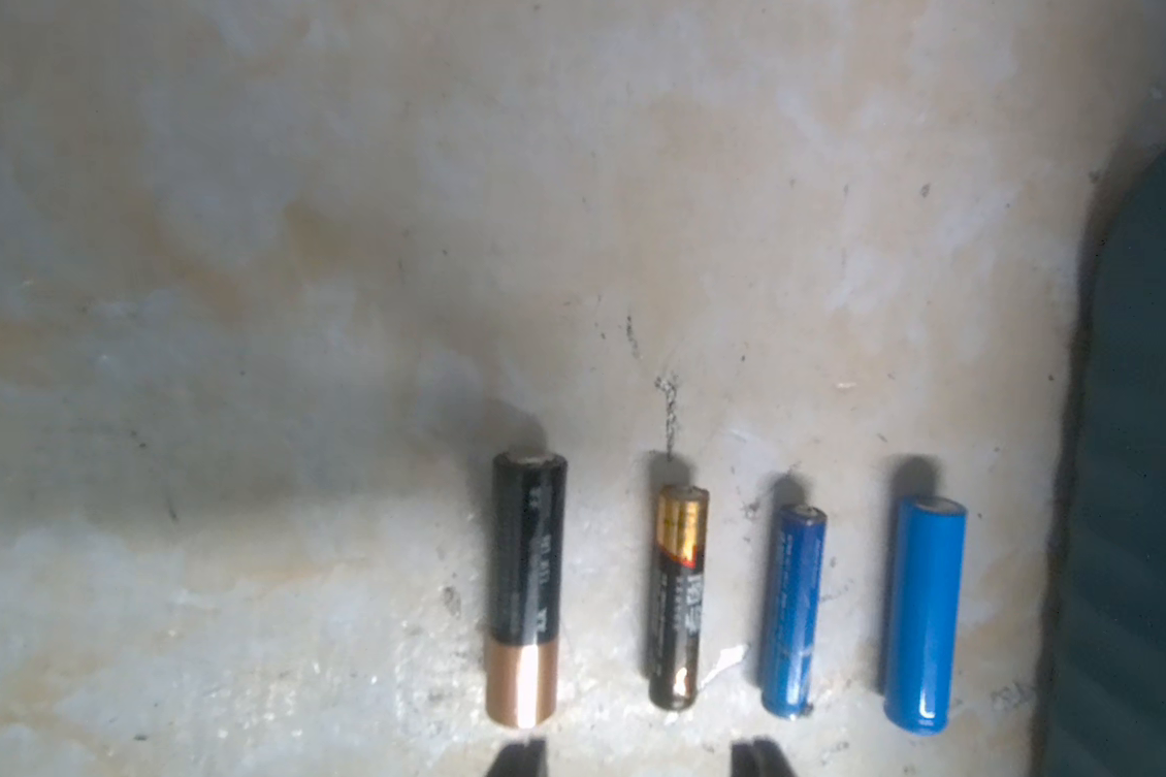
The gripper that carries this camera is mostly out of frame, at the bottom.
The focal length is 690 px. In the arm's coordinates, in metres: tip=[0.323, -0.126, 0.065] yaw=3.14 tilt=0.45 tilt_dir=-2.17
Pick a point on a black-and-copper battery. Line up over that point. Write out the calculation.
Black-and-copper battery: at (526, 575)
Where the gripper would land: (597, 613)
Error right in the picture: about -0.015 m
Error up in the picture: about 0.014 m
Picture right, in the arm's axes = (cos(yaw), sin(yaw)) = (cos(3.14), sin(3.14)) = (-1.000, 0.002)
Picture up, in the arm's axes = (-sin(yaw), cos(yaw)) = (-0.002, -1.000)
Move = error right * picture right + error up * picture up = -0.015 * (-1.000, 0.002) + 0.014 * (-0.002, -1.000) = (0.015, -0.014) m
New position = tip + move = (0.323, -0.126) + (0.015, -0.014) = (0.338, -0.140) m
Distance to move = sqrt(0.015^2 + (-0.014)^2) = 0.021 m
Lined up to begin with (within 0.02 m)? 0.021 >= 0.02, so no
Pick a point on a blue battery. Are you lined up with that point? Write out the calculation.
Blue battery: at (925, 608)
Where the gripper would land: (597, 613)
Error right in the picture: about 0.069 m
Error up in the picture: about -0.002 m
Picture right, in the arm's axes = (cos(yaw), sin(yaw)) = (cos(3.14), sin(3.14)) = (-1.000, 0.002)
Picture up, in the arm's axes = (-sin(yaw), cos(yaw)) = (-0.002, -1.000)
Move = error right * picture right + error up * picture up = 0.069 * (-1.000, 0.002) + (-0.002) * (-0.002, -1.000) = (-0.069, 0.002) m
New position = tip + move = (0.323, -0.126) + (-0.069, 0.002) = (0.254, -0.124) m
Distance to move = sqrt((-0.069)^2 + 0.002^2) = 0.069 m
Lined up (within 0.02 m)? 0.069 >= 0.02, so no
